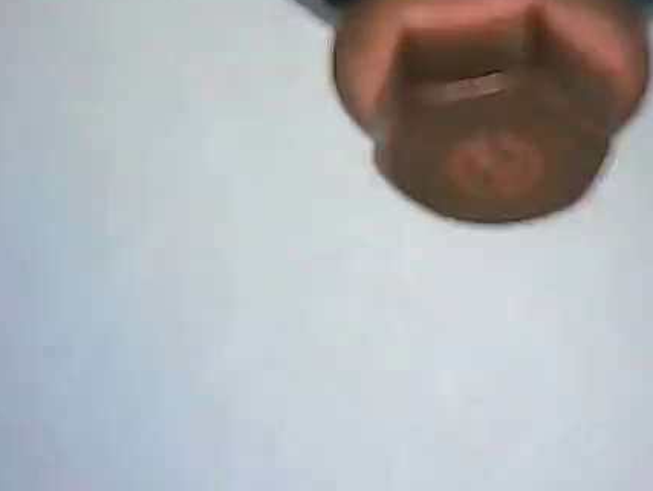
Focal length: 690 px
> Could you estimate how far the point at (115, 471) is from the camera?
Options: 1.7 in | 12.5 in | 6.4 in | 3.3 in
12.5 in
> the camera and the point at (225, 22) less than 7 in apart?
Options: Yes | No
No
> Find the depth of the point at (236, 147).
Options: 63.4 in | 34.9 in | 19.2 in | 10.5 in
10.5 in
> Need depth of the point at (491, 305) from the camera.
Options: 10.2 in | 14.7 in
10.2 in
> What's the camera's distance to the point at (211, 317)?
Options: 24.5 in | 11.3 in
11.3 in
